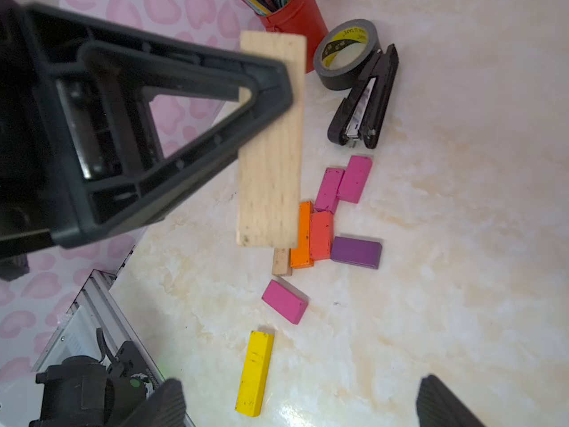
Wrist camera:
The distance between the lens and the black stapler at (366, 98) is 0.434 meters.
Relative to the camera, the spot at (419, 90) sits at a depth of 0.421 meters.
The distance between the lens and the spot at (22, 153) is 0.089 meters.
The distance between the lens and the spot at (245, 241) is 0.117 meters.
The actual distance between the black stapler at (366, 98) and the spot at (419, 90) is close to 0.073 meters.
The depth of the spot at (35, 363) exceeds that of the spot at (371, 17) by 0.121 meters.
How much farther the spot at (336, 337) is than the spot at (250, 95) from the camera: 0.242 meters.
